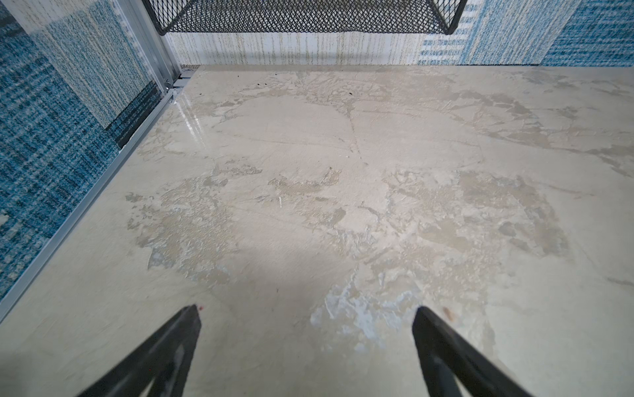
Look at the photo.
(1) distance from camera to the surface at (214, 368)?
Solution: 0.138m, roughly.
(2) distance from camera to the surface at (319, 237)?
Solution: 0.188m, roughly.
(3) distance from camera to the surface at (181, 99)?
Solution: 0.325m, roughly.
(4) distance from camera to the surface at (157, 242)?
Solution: 0.191m, roughly.
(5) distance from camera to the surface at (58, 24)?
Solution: 0.250m, roughly.
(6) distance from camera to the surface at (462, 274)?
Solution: 0.165m, roughly.
